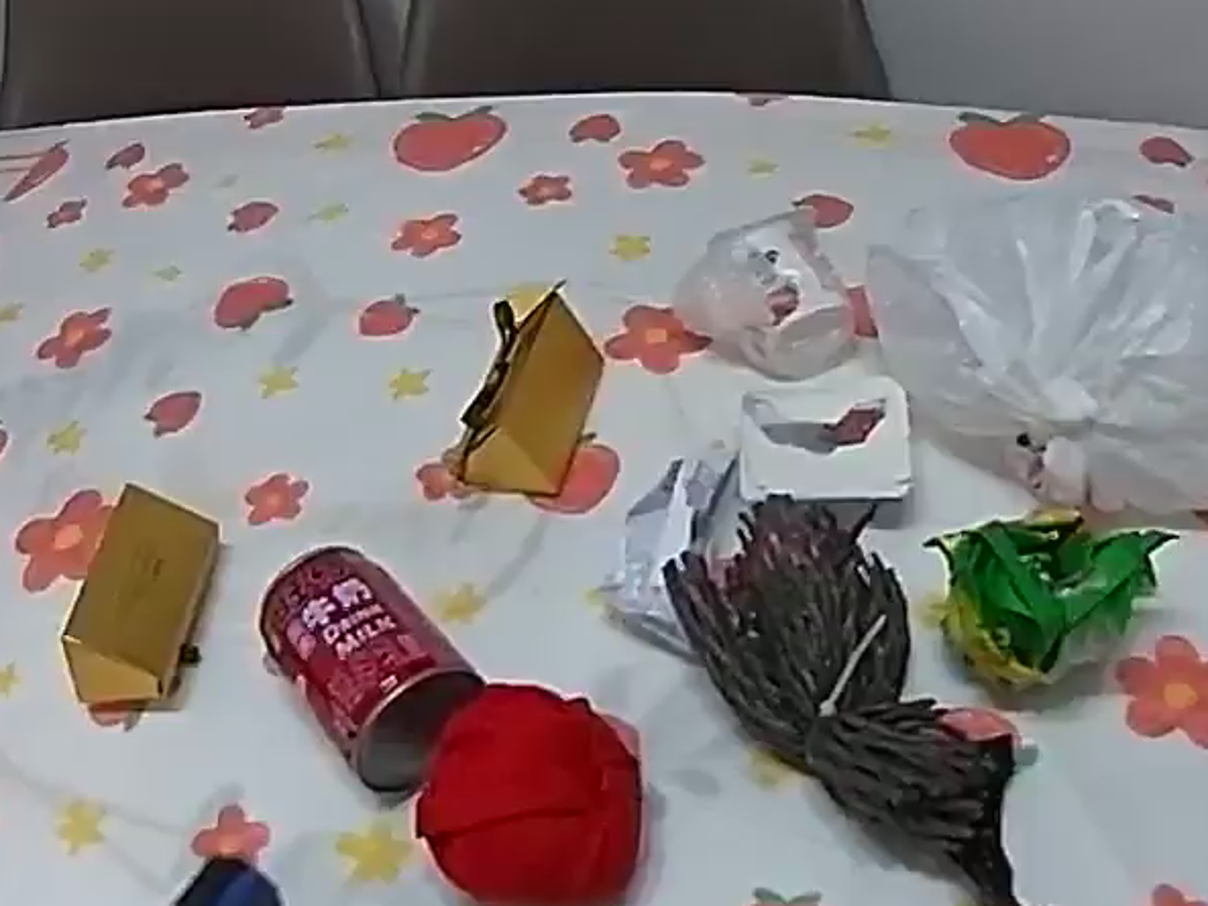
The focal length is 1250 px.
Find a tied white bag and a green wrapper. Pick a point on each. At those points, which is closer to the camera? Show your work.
Tied white bag: at (1109, 355), depth ≈ 49.2 cm
Green wrapper: at (1037, 599), depth ≈ 44.5 cm
Comparison: 44.5 < 49.2
Answer: green wrapper
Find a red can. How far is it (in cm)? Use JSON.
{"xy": [355, 660], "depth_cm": 45.2}
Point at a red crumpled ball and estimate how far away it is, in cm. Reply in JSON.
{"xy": [528, 793], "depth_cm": 41.4}
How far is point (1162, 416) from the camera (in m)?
0.501
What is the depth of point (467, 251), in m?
0.717
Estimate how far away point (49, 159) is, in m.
0.851
